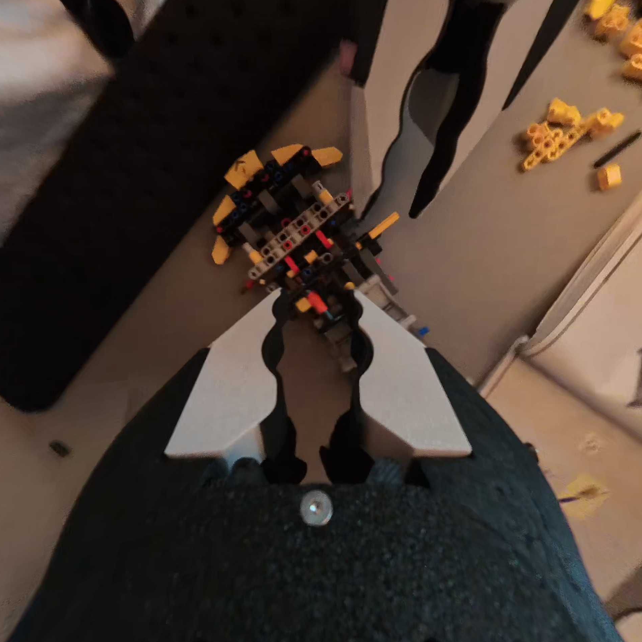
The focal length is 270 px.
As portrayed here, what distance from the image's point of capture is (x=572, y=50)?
184 mm

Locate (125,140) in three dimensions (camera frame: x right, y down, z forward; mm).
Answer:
(-139, -128, 192)

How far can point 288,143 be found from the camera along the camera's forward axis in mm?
205

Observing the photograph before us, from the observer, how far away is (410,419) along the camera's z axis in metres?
0.070

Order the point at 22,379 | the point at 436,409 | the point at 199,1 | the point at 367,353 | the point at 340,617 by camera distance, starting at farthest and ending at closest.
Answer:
the point at 22,379 > the point at 199,1 > the point at 367,353 > the point at 436,409 > the point at 340,617

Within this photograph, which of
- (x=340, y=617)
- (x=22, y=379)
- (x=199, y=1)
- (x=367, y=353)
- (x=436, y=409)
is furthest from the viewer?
(x=22, y=379)

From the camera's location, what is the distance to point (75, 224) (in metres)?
0.203

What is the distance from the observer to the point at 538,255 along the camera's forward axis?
202 mm

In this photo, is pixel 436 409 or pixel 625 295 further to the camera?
pixel 625 295

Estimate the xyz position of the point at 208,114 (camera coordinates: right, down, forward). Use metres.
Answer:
(-0.077, -0.142, 0.187)

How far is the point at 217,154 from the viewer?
0.636 ft

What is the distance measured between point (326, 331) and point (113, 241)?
0.173 meters

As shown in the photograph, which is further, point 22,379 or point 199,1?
point 22,379

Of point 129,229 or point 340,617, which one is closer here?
point 340,617

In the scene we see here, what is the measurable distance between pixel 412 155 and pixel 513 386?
0.193 m

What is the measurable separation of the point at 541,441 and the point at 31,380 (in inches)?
16.50

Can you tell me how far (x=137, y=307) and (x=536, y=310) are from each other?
321 millimetres

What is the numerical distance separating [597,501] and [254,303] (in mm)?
319

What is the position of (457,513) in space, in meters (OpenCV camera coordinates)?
(0.025, 0.035, 0.049)

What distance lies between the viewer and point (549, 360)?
193 mm

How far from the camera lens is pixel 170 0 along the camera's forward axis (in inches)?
7.02

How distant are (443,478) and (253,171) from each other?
0.200 metres

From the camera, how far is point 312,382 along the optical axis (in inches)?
8.96
